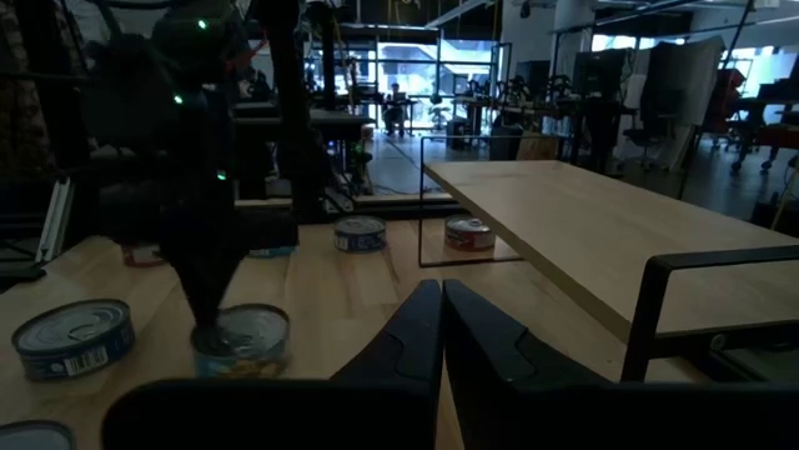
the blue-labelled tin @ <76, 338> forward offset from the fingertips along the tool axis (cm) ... 19.5
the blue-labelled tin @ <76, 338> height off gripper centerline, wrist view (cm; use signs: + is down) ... 15.6
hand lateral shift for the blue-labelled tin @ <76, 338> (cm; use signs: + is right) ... -29.4
